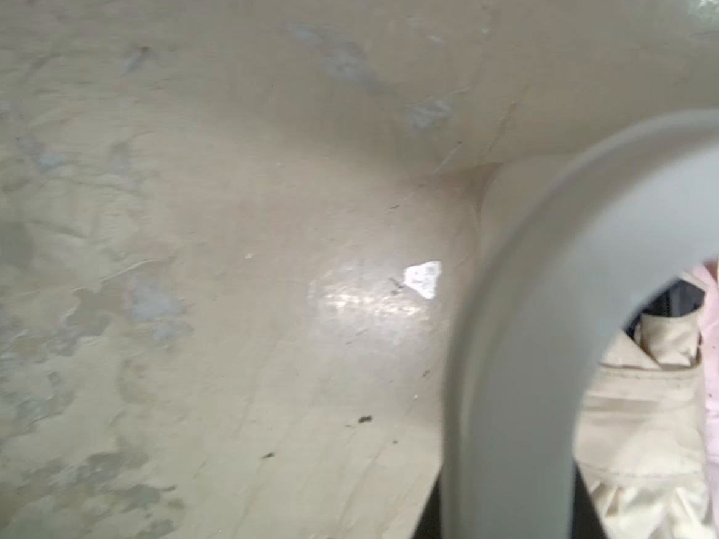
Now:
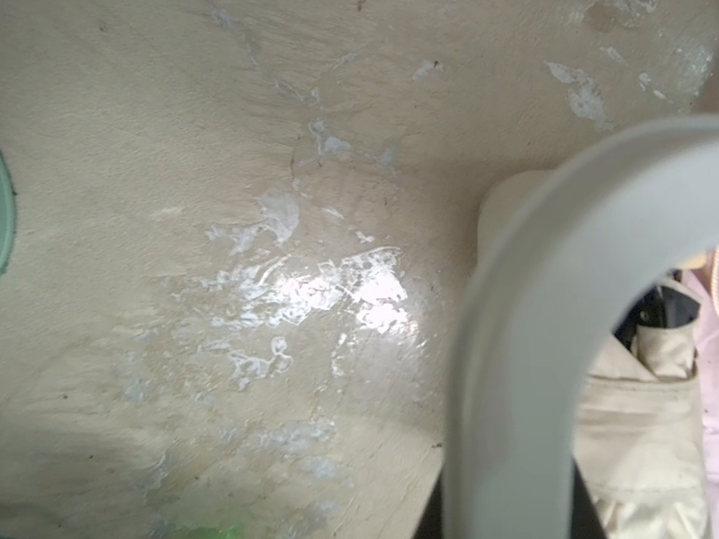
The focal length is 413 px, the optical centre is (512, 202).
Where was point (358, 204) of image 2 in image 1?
[99, 220]
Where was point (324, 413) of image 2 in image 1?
[129, 440]
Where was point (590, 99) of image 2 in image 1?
[350, 60]
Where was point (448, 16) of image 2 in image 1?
out of view
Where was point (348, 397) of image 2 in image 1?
[151, 421]
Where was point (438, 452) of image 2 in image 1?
[272, 461]
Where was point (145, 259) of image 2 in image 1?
out of view
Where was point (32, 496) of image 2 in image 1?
out of view
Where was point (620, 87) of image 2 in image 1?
[386, 39]
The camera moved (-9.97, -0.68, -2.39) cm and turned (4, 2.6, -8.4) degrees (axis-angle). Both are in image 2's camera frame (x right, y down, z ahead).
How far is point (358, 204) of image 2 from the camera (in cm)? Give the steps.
In image 1: (99, 220)
Lens distortion: small
With the camera's turn undone = (99, 220) rotated by (-4, -2.6, 8.4) degrees = (59, 185)
Shift in x = 59 − 358 = -299 px
Pixels from centre = 59 − 512 = -453 px
Depth = (focal length × move right − pixels from centre × move ahead) / shift = (413 × (-9.97) − (-453) × (-2.39)) / (-299) = (-4117.61 − 1082.67) / (-299) = -5200.28 / (-299) = 17.4 cm
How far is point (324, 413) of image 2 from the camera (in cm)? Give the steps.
In image 1: (129, 440)
Lens distortion: small, but non-square pixels can throw off triangulation
Depth ≈ 18.6 cm
